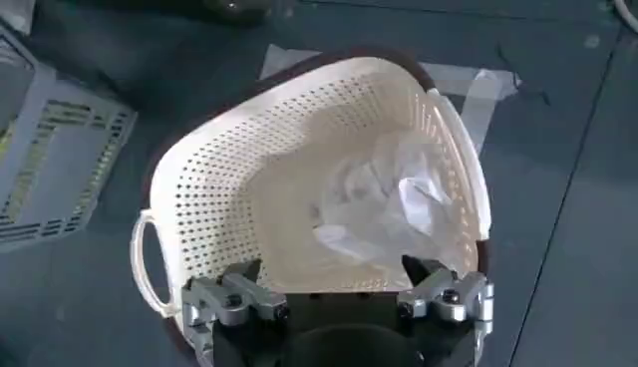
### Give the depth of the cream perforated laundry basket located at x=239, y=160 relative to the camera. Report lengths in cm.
~47.1 centimetres

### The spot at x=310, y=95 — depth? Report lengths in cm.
~36.3 centimetres

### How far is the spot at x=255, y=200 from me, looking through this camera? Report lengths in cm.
~52.2 centimetres

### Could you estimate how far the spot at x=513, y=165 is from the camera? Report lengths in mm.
~417 millimetres

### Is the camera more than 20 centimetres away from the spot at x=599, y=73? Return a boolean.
true

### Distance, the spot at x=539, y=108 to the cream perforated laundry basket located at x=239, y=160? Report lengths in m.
~0.399 metres

